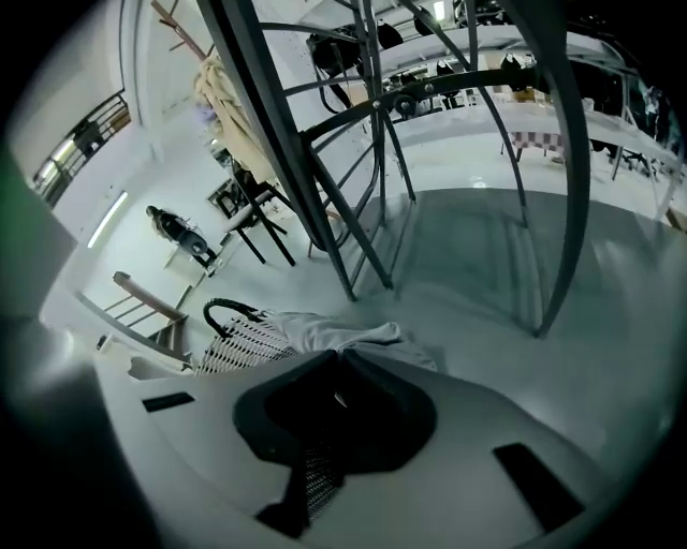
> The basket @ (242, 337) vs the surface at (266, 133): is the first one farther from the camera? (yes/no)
yes
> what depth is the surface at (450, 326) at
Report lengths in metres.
0.425 metres
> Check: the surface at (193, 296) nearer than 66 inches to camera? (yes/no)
no
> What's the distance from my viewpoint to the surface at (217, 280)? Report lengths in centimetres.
191.1 centimetres
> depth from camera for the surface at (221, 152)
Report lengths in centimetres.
279.9 centimetres
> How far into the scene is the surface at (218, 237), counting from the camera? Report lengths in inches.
122.0 inches
